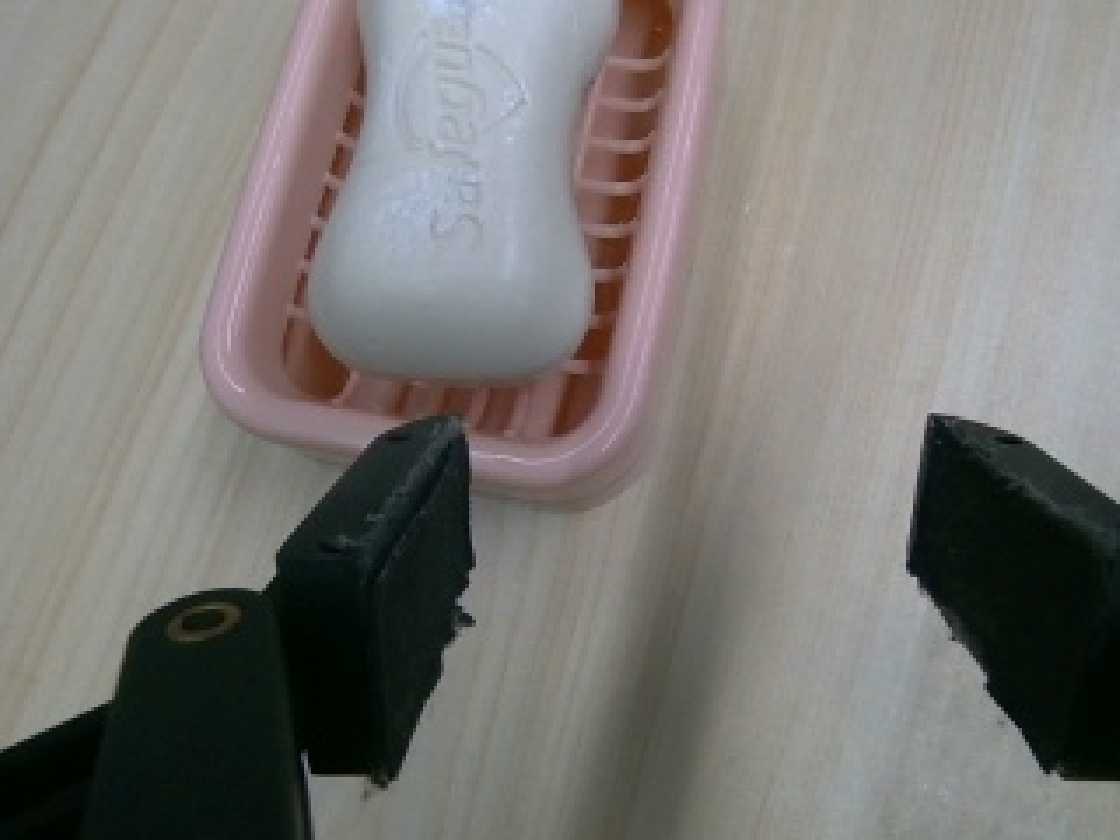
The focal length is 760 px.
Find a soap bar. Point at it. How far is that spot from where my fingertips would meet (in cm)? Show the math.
Where the fingertips would meet: at (691, 471), depth ≈ 11.4 cm
Soap bar: at (449, 288), depth ≈ 12.4 cm
Forward = object depth - fingertip depth = 12.4 - 11.4 = 1.0 cm
Right of the fingertips ≈ -3.9 cm
Down from the fingertips ≈ -2.9 cm
Straight-line distance = sqrt(forward^2 + right^2 + down^2) = sqrt(1.0^2 + (-3.9)^2 + (-2.9)^2) = 5.0 cm
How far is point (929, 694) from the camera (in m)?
0.151
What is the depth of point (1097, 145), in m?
0.171
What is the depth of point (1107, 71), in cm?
17.4
